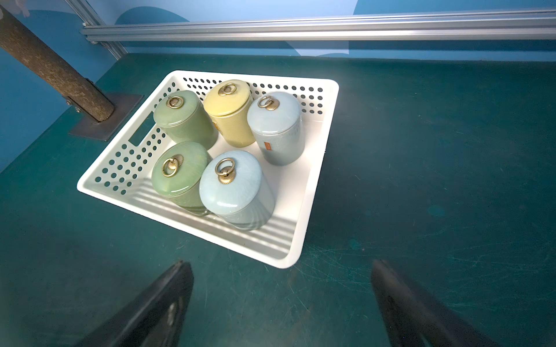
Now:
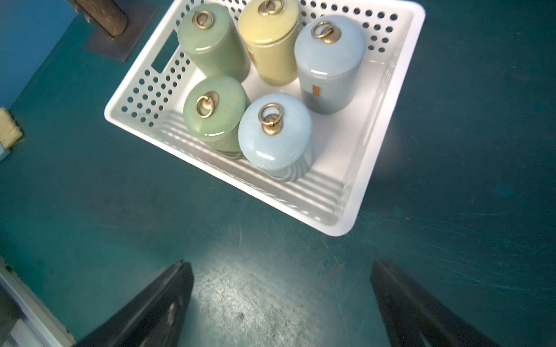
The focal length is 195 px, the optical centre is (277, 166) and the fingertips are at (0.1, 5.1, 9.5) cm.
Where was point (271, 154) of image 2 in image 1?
[227, 201]
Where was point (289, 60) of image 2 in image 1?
[246, 126]
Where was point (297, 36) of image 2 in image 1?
[249, 108]
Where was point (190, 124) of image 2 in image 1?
[156, 184]
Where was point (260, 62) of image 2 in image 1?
[224, 130]
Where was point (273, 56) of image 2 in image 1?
[233, 124]
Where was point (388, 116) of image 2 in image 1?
[321, 159]
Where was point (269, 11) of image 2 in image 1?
[226, 93]
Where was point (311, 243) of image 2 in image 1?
[277, 291]
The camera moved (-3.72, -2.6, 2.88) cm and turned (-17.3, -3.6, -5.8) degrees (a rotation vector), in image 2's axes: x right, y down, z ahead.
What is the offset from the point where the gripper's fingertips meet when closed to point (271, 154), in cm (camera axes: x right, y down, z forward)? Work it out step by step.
In image 1: (227, 201)
Lens distortion: small
Without the rotation = (227, 201) rotated by (17.3, 3.6, 5.8) degrees = (240, 137)
Parallax in x = 240 - 271 = -31 px
Pixels from centre = 240 - 277 = -37 px
Depth = (focal length · move right - pixels from centre · move ahead) / parallax = (195 · (-3.72) - (-37) · 2.88) / (-31) = (-725.4 - (-106.56)) / (-31) = -618.84 / (-31) = 20.0 cm
Right of the camera = (x - centre x) · depth / focal length = (271 - 277) · 20.0 / 195 = -0.6 cm
Down from the camera = (y - centre y) · depth / focal length = (154 - 166) · 20.0 / 195 = -1.2 cm
From the fingertips = (right, down, depth) - fingertips = (-0.6, -1.2, 20.0) - (0.1, 5.1, 9.5) = (-0.7, -6.3, 10.5) cm
Between the fingers? no
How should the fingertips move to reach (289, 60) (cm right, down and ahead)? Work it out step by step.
In image 1: (246, 126)
Lens distortion: small
Without the rotation = (246, 126) rotated by (17.3, 3.6, 5.8) degrees = (263, 56)
Parallax in x = 263 - 289 = -26 px
Pixels from centre = 263 - 277 = -14 px
Depth = (focal length · move right - pixels from centre · move ahead) / parallax = (195 · (-3.72) - (-14) · 2.88) / (-26) = (-725.4 - (-40.32)) / (-26) = -685.08 / (-26) = 26.3 cm
Right of the camera ≈ 1.6 cm
Down from the camera ≈ -13.4 cm
From the fingertips = (right, down, depth) - fingertips = (1.6, -13.4, 26.3) - (0.1, 5.1, 9.5) = (1.5, -18.5, 16.8) cm
Between the fingers? no
